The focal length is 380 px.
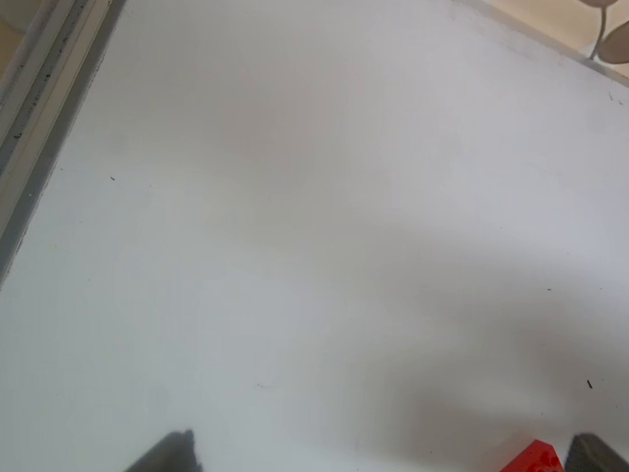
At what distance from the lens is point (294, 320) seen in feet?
0.948

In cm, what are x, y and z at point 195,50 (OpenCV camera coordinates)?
(-9.0, -13.6, 32.1)

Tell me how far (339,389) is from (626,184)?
1.230 feet

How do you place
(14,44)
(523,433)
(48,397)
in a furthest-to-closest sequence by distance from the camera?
(14,44), (523,433), (48,397)

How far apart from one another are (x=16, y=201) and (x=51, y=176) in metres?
0.031

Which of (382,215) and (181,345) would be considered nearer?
(181,345)

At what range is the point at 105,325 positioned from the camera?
0.891 ft

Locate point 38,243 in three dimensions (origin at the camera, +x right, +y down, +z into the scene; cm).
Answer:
(-17.0, 0.4, 27.6)

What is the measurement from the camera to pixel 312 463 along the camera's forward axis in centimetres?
27.1

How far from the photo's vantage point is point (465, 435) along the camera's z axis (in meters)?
0.289

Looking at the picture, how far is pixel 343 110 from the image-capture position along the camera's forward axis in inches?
13.04

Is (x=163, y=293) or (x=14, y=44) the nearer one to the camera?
(x=163, y=293)

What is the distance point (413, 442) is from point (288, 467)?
0.308 ft

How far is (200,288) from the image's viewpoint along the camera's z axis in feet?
0.933

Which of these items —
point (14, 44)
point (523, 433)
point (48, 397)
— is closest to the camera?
point (48, 397)

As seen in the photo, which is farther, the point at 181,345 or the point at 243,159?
the point at 243,159

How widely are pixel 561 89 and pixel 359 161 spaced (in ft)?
0.844

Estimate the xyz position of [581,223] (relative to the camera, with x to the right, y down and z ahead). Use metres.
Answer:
(0.275, -0.012, 0.350)

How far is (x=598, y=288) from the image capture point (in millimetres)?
337

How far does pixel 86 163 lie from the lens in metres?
0.291

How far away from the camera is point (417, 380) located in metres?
0.292

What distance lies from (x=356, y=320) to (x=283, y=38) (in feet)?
0.755

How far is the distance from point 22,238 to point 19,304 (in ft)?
0.126
